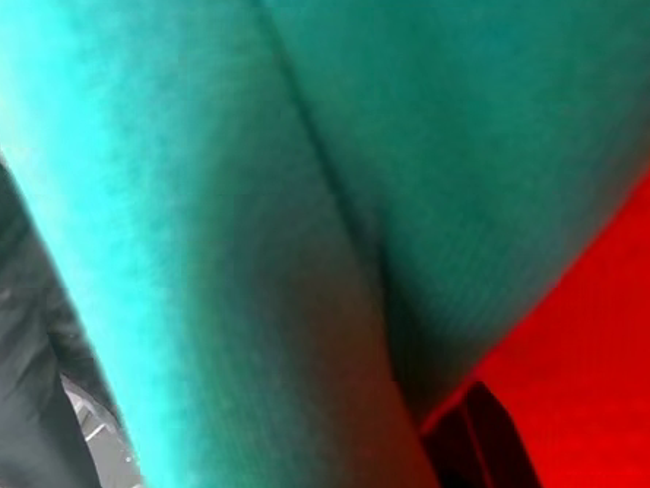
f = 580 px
From the viewpoint of this photo, pixel (123, 161) is 6 centimetres away.
From the viewpoint of this photo, pixel (151, 161) is 6 centimetres away.
From the viewpoint of this photo, pixel (203, 28) is 6 centimetres away.
From the viewpoint of this photo, pixel (577, 60) is 7 centimetres away.
